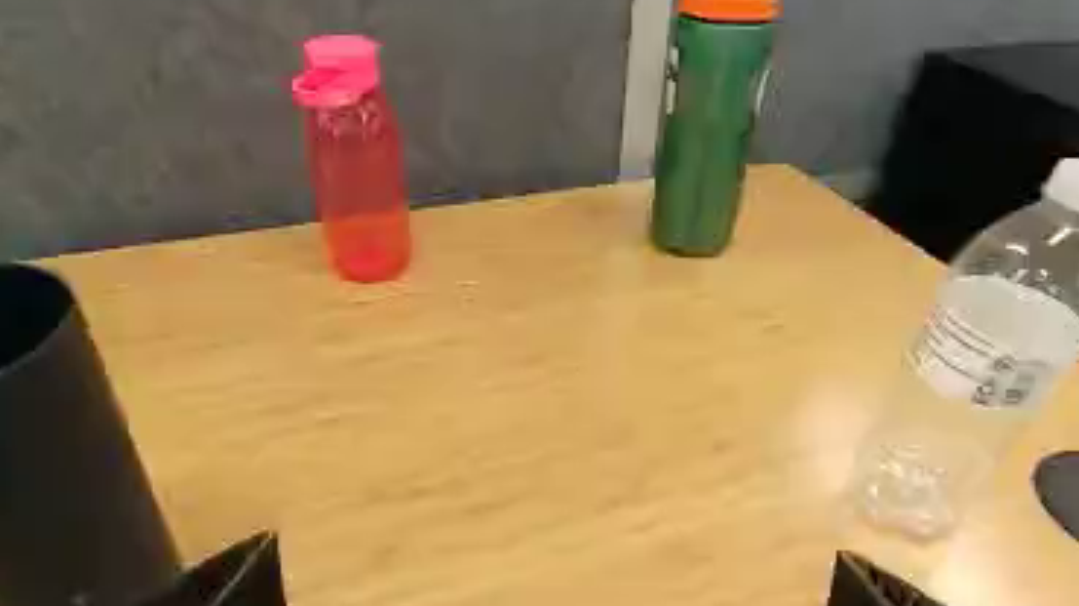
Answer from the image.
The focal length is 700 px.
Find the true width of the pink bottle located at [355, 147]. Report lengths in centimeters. It's about 6.3 cm across.
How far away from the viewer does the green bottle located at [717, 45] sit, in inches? Around 19.7 in.
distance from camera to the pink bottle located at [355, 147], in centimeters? Approximately 48.0 cm.
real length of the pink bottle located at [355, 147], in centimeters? It measures roughly 17.0 cm.
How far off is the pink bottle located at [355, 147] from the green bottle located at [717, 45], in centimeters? Estimated: 26.8 cm.
